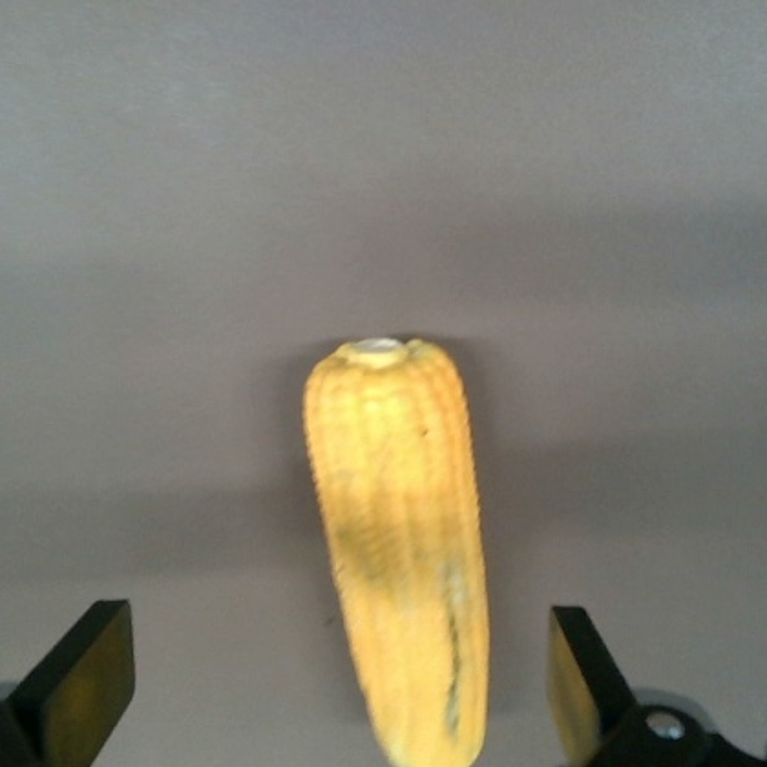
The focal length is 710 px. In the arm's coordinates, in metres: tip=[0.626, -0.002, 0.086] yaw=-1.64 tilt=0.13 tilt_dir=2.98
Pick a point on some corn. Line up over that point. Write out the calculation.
Corn: at (400, 526)
Where the gripper would land: (356, 529)
Error right in the image ≈ 0.013 m
Error up in the image ≈ 0.002 m
Image right, in the arm's axes = (cos(yaw), sin(yaw)) = (cos(-1.64), sin(-1.64)) = (-0.069, -0.998)
Image up, in the arm's axes = (-sin(yaw), cos(yaw)) = (0.998, -0.069)
Move = error right × image right + error up × image up = 0.013 × (-0.069, -0.998) + 0.002 × (0.998, -0.069) = (0.001, -0.013) m
Goal = tip + move = (0.626, -0.002) + (0.001, -0.013) = (0.627, -0.015) m
Length of the move = √(0.001² + (-0.013)²) = 0.013 m
Lined up to begin with (within 0.02 m)? 0.013 < 0.02, so yes
